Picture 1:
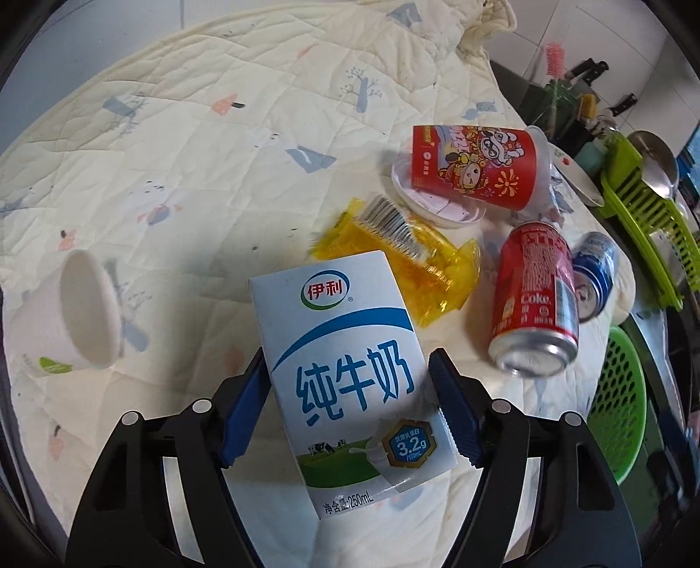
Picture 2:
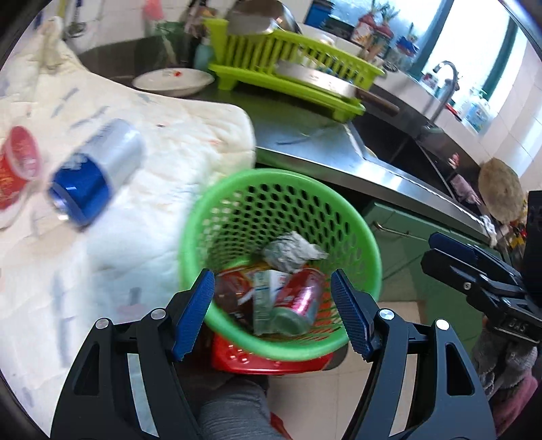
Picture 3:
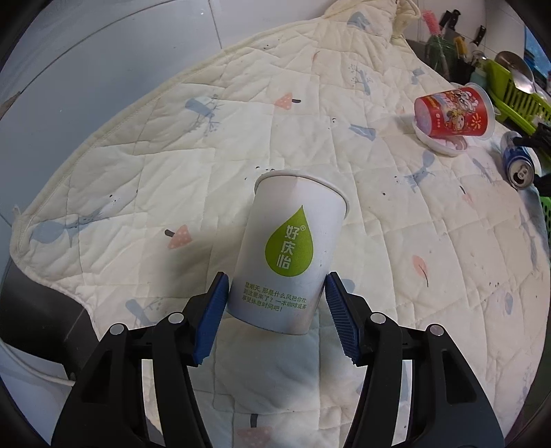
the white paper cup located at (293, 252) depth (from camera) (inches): 3.9
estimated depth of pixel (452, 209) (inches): 6.6
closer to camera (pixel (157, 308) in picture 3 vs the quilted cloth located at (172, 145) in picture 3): pixel (157, 308) in picture 3
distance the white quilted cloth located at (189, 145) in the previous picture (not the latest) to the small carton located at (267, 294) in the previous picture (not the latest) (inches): 9.9
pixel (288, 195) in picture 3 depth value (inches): 4.1
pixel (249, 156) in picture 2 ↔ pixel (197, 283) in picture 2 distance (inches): 9.1
